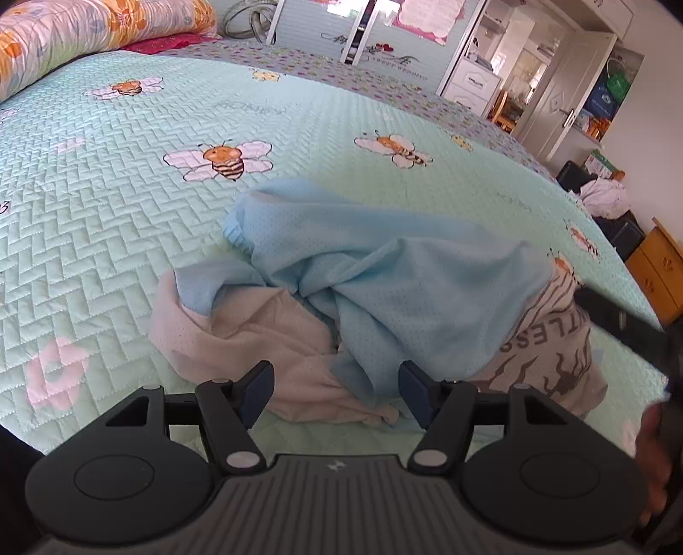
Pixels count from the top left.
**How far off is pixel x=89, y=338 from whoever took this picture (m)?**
0.159 meters.

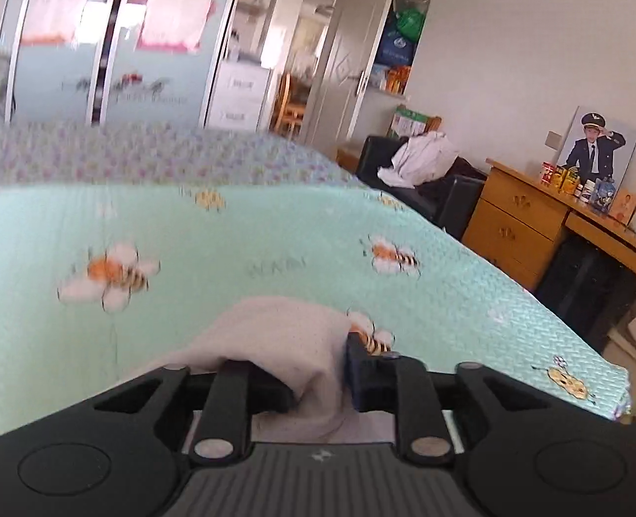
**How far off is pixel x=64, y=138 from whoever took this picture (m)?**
1.005 meters.

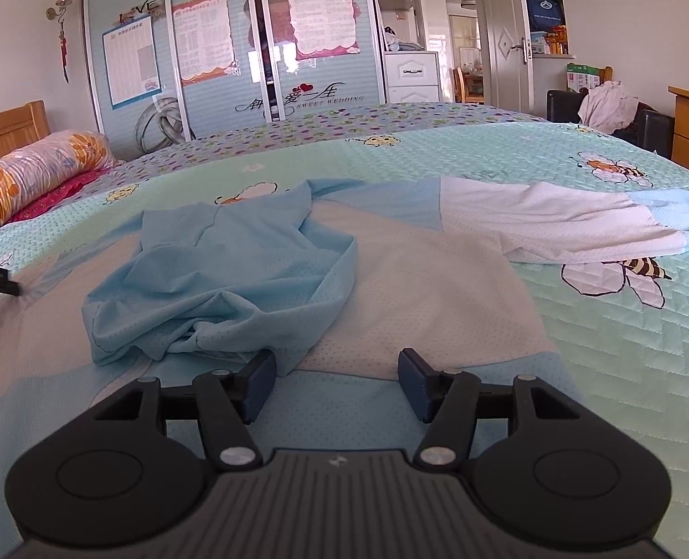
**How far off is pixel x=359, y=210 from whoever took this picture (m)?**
0.308 meters.

